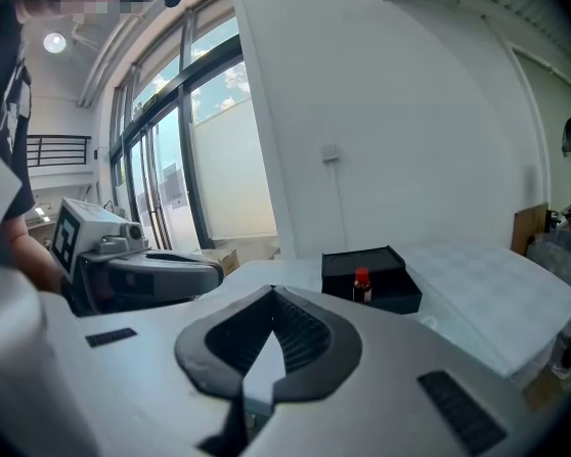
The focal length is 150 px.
1. Who's farther from the camera here, the point at (253, 248) or the point at (150, 288)?
point at (253, 248)
2. In this picture, how far from the camera is the point at (230, 102) (cm)?
110.8
3. What distance is there between the point at (224, 116) and the point at (169, 190) (cm)?
108.2
4. Is the point at (169, 190) less than 71 cm out from the lens? (Y/N)
N
5. please estimate depth for the point at (245, 81)
[cm]
101.7
